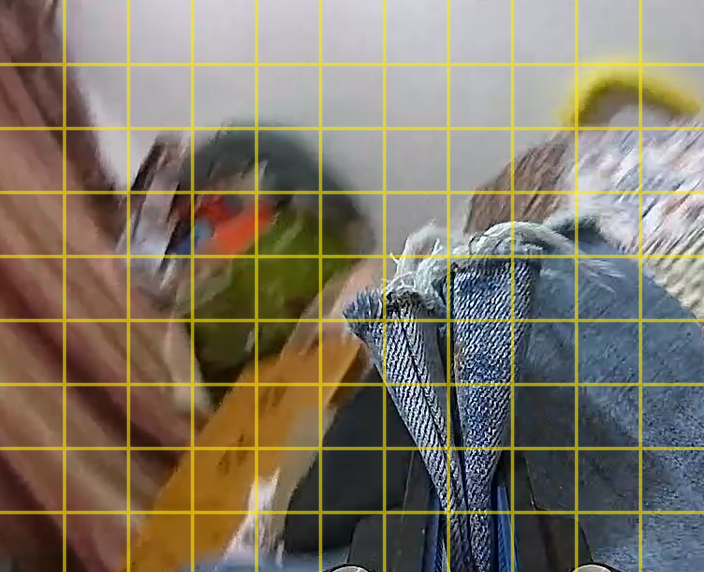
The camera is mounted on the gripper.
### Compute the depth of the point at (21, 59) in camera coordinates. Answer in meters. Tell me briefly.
About 1.91 metres.

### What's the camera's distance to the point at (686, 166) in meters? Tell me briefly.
0.60 metres or so.

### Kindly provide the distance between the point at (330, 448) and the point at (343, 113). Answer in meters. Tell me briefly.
I'd say 1.46 metres.

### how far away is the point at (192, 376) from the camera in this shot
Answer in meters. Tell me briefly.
I'd estimate 1.89 metres.

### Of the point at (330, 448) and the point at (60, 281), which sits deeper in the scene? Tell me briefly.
The point at (60, 281) is the more distant one.

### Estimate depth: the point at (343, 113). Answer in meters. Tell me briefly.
Looks like 1.79 metres.

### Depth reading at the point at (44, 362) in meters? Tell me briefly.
1.65 metres, roughly.

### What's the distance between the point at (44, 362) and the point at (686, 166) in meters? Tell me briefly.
The distance is about 1.77 metres.

